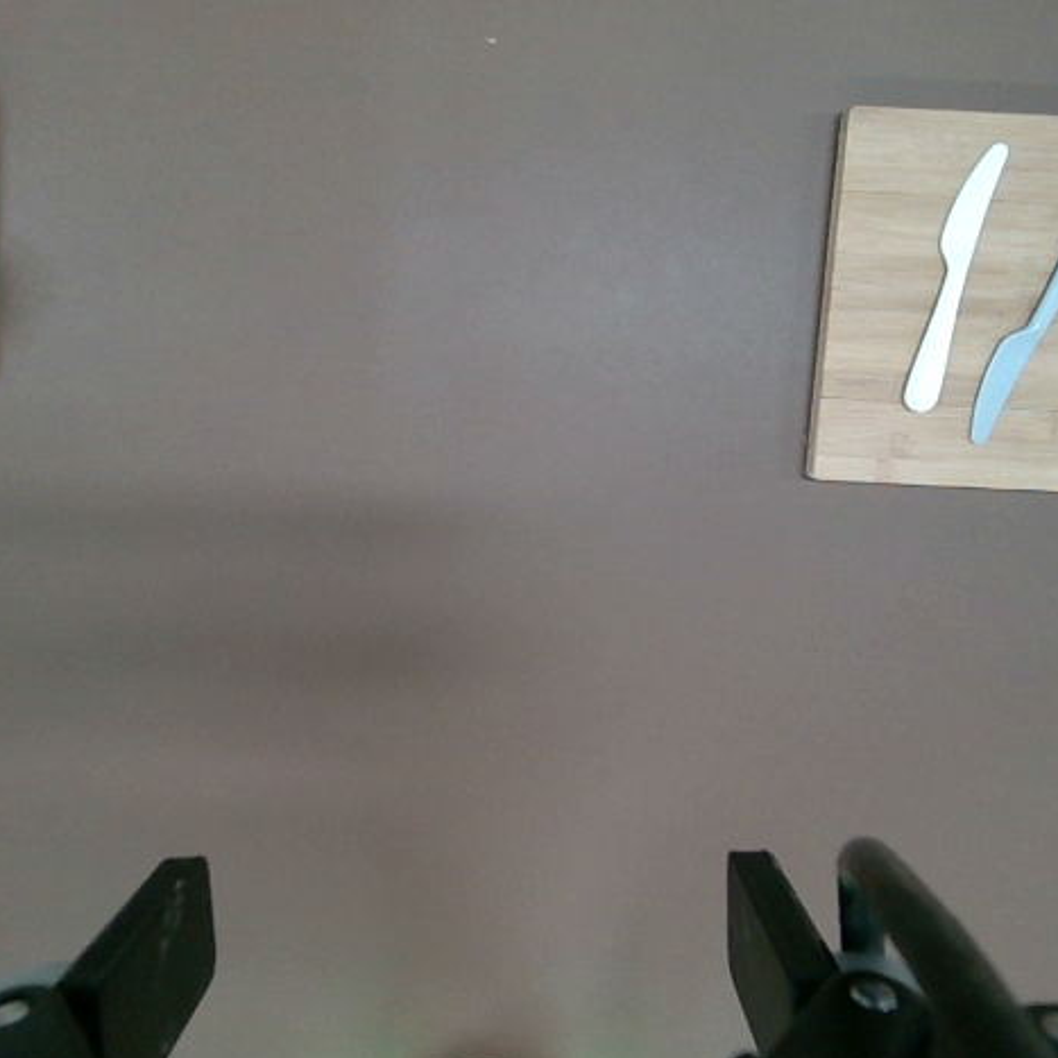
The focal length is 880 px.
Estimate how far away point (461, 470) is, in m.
0.60
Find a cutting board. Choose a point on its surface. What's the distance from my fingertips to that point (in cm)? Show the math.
Where the fingertips would meet: pixel (468, 866), depth: about 16.4 cm
Cutting board: pixel (1034, 295), depth: about 57.2 cm
Forward = object depth - fingertip depth = 57.2 - 16.4 = 40.8 cm
Right of the fingertips: about 34.5 cm
Down from the fingertips: about -22.6 cm
Distance = sqrt(forward^2 + right^2 + down^2) = sqrt(40.8^2 + 34.5^2 + (-22.6)^2) = 58.0 cm
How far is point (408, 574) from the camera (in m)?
0.61
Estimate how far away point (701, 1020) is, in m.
0.68
